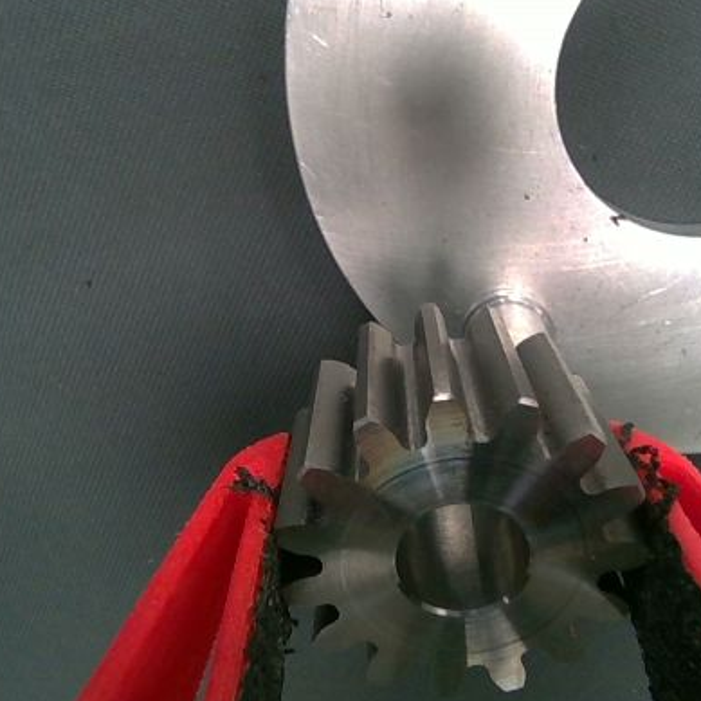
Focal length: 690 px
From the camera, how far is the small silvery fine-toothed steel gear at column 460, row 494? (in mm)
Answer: 76 mm
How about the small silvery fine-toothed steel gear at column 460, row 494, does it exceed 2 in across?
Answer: no
